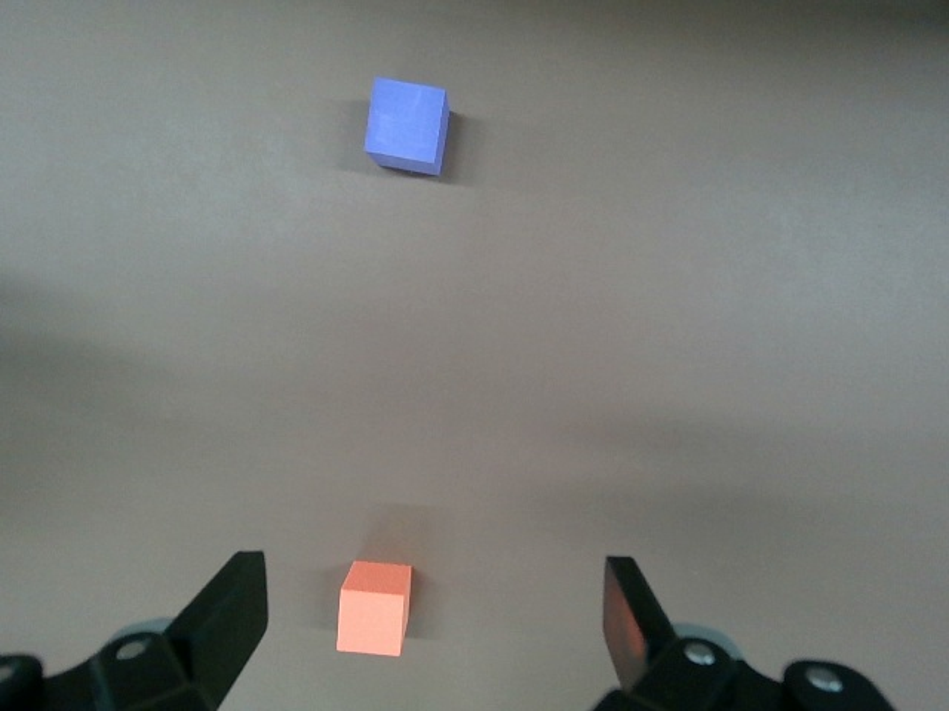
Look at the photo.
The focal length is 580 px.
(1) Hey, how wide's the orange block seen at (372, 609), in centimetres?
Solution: From the image, the width of the orange block seen at (372, 609) is estimated at 6.7 cm.
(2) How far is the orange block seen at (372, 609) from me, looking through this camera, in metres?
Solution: Along the camera's viewing axis, the orange block seen at (372, 609) is 0.536 m out.
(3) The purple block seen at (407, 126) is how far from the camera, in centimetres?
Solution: Looking through the camera, the purple block seen at (407, 126) is about 46.9 cm away.
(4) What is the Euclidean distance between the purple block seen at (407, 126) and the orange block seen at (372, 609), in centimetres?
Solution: The Euclidean distance from the purple block seen at (407, 126) to the orange block seen at (372, 609) measures 43.3 cm.
